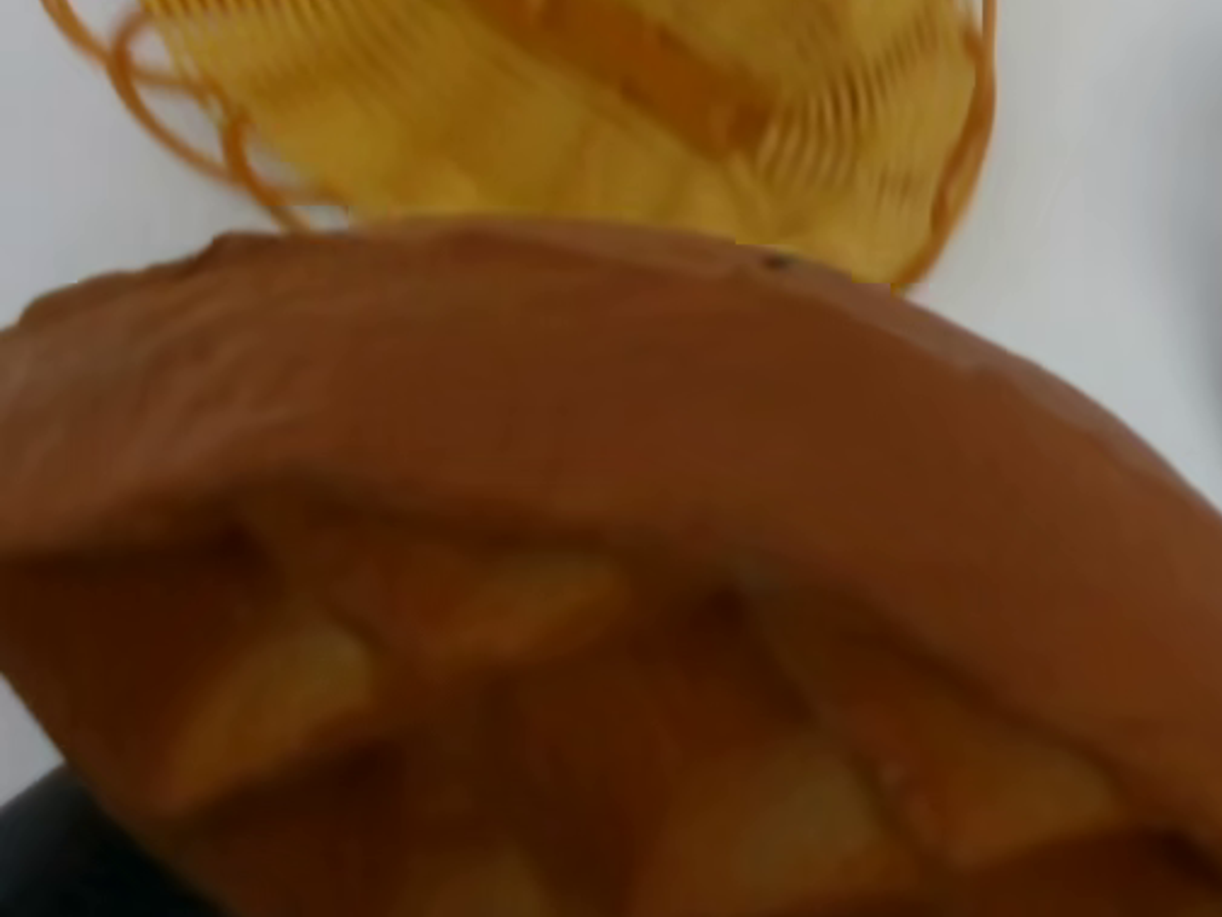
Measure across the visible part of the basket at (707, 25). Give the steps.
True span ≈ 18.1 cm
Edges: (85, 52), (993, 52)
Span in pixels = 993 − 85 = 908 px
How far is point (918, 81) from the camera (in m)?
0.266
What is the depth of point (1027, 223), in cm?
27.7
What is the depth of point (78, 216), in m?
0.300
